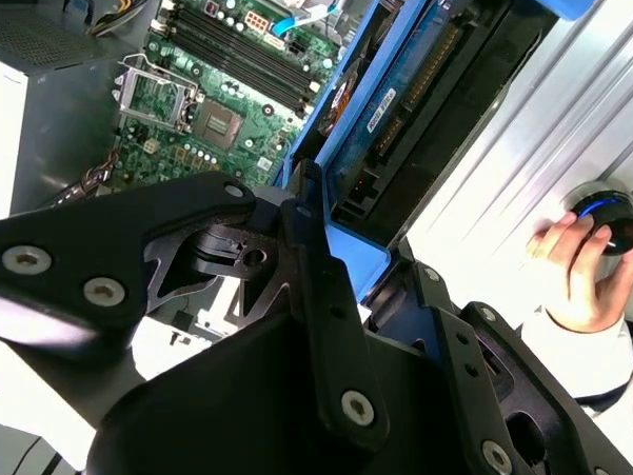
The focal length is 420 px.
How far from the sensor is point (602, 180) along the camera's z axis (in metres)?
0.417

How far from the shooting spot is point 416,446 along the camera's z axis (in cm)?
7.1

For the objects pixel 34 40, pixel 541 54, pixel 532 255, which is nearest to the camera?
pixel 34 40

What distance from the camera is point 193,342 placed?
1.136ft

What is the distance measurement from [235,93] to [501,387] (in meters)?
0.363

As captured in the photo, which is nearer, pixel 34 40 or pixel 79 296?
pixel 79 296

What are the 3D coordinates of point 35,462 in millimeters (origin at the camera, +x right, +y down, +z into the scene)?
(-787, 631, 1168)

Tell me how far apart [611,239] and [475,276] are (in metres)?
0.144

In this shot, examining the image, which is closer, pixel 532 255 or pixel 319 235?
pixel 319 235

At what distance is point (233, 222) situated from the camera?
103mm

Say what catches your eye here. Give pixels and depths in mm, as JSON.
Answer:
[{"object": "round knob", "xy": [608, 219], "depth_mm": 386}, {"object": "disk", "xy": [408, 122], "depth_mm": 126}]

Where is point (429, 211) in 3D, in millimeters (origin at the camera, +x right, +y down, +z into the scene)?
(124, -29, 456)

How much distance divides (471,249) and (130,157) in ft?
1.272

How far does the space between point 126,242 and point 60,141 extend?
328 mm

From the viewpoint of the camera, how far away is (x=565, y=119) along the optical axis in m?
0.394

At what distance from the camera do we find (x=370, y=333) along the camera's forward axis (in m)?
0.092

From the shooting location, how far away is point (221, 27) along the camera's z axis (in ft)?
1.199

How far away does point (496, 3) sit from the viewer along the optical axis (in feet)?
0.356
